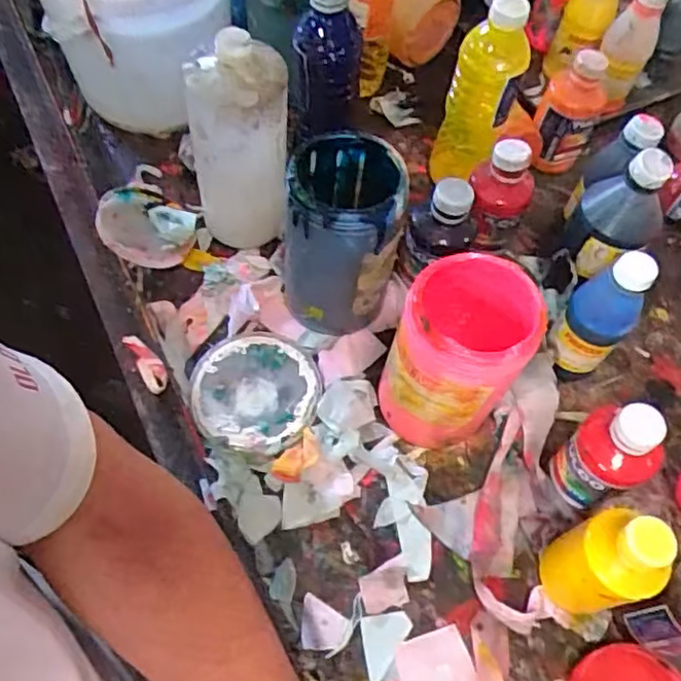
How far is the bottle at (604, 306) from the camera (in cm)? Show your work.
Opposite edges: (657, 262), (554, 367)
Real size: about 12.6 cm
Apparent size = sqrt((657 - 554)^2 + (367 - 262)^2) = 147 px
Focal length: about 670 px
Depth = focal length * real size / apparent size = 670 * 12.6 / 147 = 57.4 cm
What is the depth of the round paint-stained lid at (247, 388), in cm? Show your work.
Opposite edges: (189, 392), (322, 392)
Real size: about 11.9 cm
Apparent size = 322 - 189 = 133 px
Depth = focal length * real size / apparent size = 670 * 11.9 / 133 = 59.9 cm
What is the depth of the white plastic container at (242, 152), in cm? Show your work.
Opposite edges: (235, 27), (235, 248)
Real size: about 19.0 cm
Apparent size = 248 - 27 = 221 px
Depth = focal length * real size / apparent size = 670 * 19.0 / 221 = 57.6 cm
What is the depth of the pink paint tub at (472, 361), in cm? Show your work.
Opposite edges: (517, 264), (392, 430)
Real size: about 16.6 cm
Apparent size = sqrt((517 - 392)^2 + (430 - 264)^2) = 208 px
Depth = focal length * real size / apparent size = 670 * 16.6 / 208 = 53.5 cm
